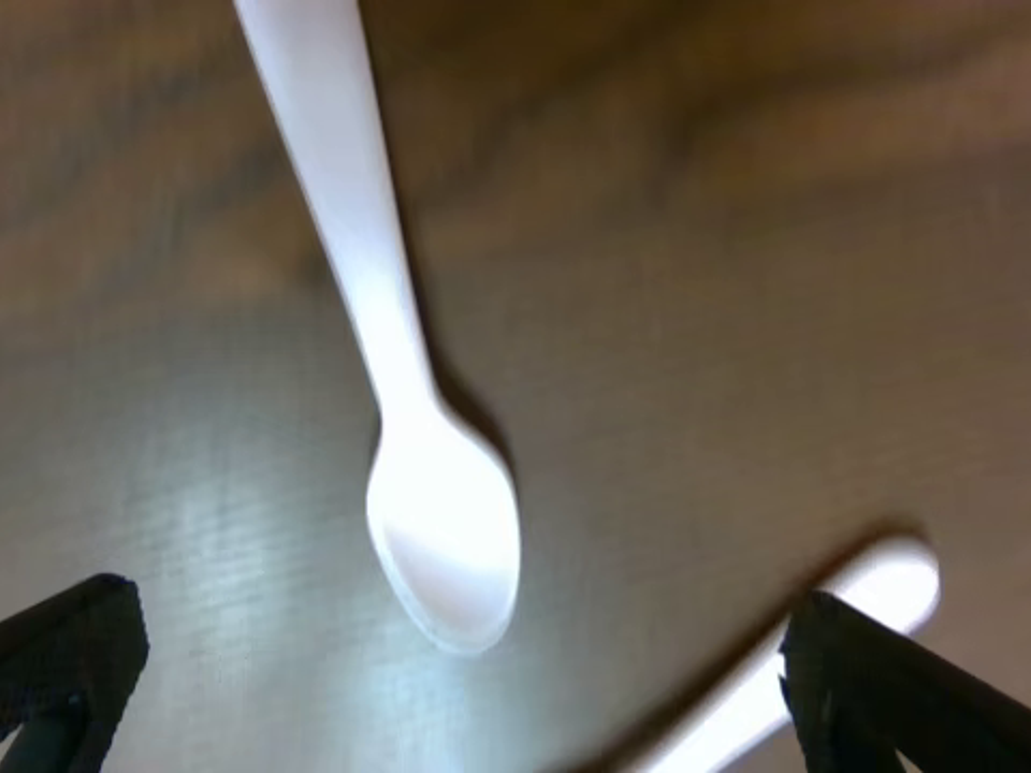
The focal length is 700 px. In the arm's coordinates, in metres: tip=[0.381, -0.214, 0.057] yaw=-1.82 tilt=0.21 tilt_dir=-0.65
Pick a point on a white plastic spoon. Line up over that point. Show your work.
White plastic spoon: at (443, 497)
Going straight down, the gripper lands at: (436, 476)
Gap right in the picture: about 0.001 m
Gap up in the picture: about -0.006 m
Picture right, in the arm's axes = (cos(yaw), sin(yaw)) = (cos(-1.82), sin(-1.82)) = (-0.247, -0.969)
Picture up, in the arm's axes = (-sin(yaw), cos(yaw)) = (0.969, -0.247)
Move = gap right * picture right + gap up * picture up = 0.001 * (-0.247, -0.969) + (-0.006) * (0.969, -0.247) = (-0.006, 0.001) m
Goal = tip + move = (0.381, -0.214) + (-0.006, 0.001) = (0.375, -0.213) m
Length of the move = sqrt((-0.006)^2 + 0.001^2) = 0.006 m
Already lined up (within 0.02 m)? 0.006 < 0.02, so yes
